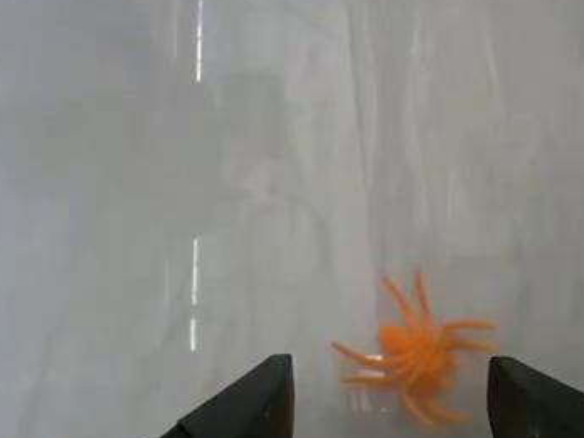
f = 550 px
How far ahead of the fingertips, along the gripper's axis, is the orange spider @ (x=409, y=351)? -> The orange spider @ (x=409, y=351) is 1.3 centimetres ahead.
